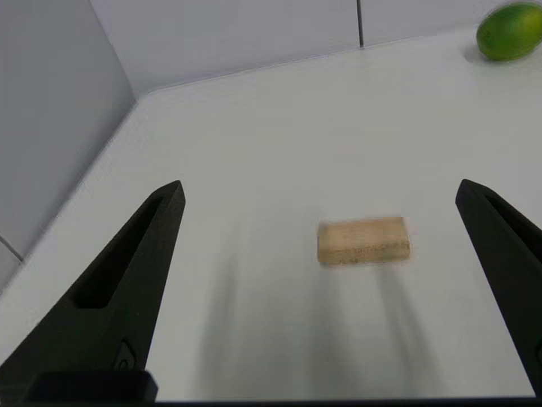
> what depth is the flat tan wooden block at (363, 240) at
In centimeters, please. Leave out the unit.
24.2
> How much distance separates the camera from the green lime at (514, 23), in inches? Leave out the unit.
15.8
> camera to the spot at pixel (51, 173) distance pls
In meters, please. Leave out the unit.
0.408
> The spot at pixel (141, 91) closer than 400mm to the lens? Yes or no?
No.
